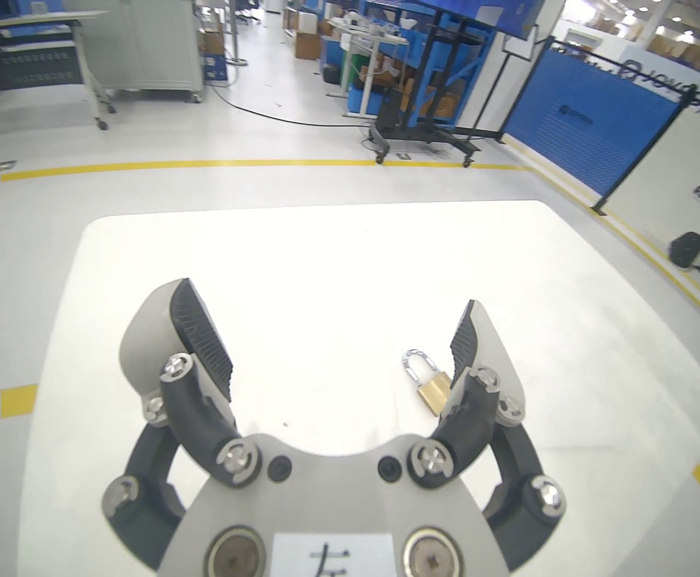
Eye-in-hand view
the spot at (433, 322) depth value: 14.4 inches
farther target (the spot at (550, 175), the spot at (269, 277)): The spot at (550, 175)
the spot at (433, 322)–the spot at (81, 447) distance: 15.8 inches
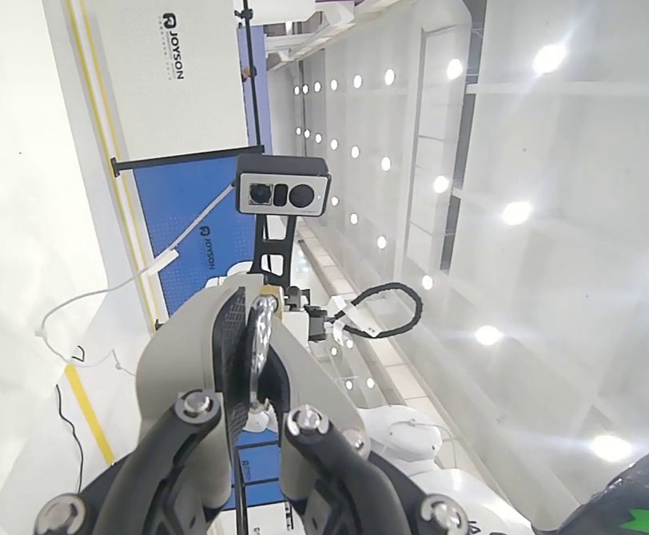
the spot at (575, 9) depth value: 159.7 inches
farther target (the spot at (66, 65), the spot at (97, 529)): The spot at (66, 65)
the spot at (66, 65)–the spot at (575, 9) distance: 173.9 inches
